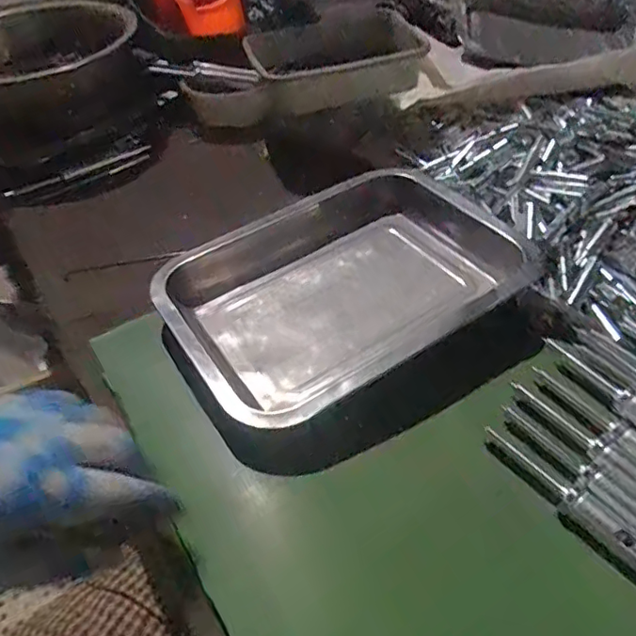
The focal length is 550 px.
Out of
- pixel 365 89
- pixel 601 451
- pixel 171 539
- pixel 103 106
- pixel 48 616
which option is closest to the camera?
pixel 171 539

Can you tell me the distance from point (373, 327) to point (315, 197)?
0.135 meters

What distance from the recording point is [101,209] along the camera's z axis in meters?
0.624

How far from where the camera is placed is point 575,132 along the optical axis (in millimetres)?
477

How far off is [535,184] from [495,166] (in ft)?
0.160

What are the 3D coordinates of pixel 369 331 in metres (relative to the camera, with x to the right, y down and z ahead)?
(0.039, 0.010, 0.418)

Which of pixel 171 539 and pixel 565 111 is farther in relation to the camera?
pixel 565 111

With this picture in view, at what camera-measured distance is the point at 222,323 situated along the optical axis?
0.430 metres

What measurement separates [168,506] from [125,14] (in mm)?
563

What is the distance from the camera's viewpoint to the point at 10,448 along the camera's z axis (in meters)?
0.249

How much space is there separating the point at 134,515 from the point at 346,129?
45.0 cm

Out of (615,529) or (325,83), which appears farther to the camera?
(325,83)

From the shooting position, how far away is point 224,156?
0.632 metres

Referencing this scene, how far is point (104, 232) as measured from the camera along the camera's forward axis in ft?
2.188

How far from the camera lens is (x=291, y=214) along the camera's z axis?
47.2cm

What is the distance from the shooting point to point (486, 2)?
70.2cm

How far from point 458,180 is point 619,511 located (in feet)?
1.054

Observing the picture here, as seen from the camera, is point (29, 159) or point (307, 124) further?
point (29, 159)

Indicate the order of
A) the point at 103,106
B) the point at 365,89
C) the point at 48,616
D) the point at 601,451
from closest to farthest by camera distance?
the point at 601,451
the point at 48,616
the point at 365,89
the point at 103,106

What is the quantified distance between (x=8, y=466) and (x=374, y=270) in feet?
0.995

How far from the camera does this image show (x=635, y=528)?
0.979 feet

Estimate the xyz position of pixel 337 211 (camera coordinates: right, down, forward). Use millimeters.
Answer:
(17, -93, 484)

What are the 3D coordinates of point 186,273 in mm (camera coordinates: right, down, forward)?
(-104, -35, 436)
